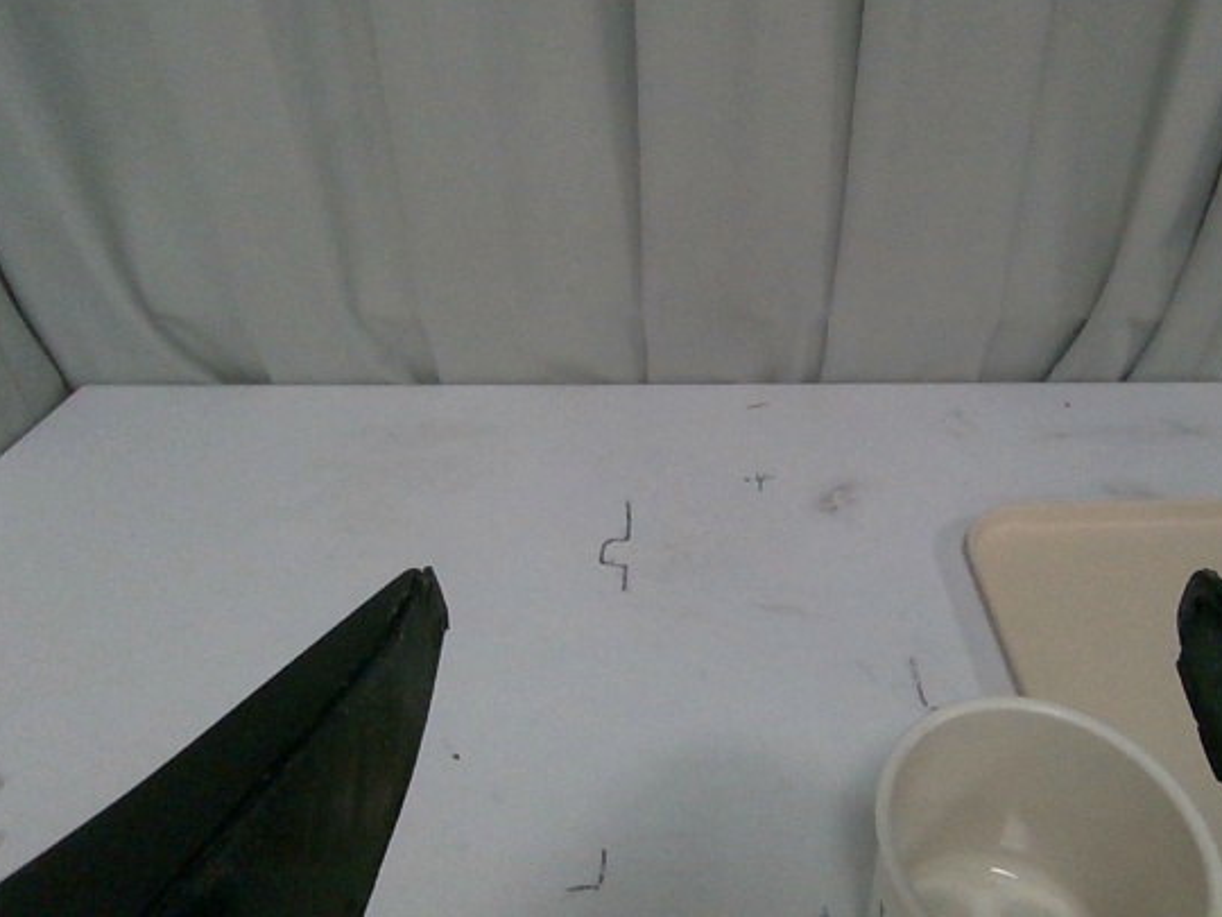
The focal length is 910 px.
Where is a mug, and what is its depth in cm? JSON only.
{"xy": [1048, 816], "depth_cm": 31.4}
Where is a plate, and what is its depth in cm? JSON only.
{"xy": [1119, 589], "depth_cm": 45.8}
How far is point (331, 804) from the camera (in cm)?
7.7
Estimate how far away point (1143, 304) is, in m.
0.585
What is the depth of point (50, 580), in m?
0.466
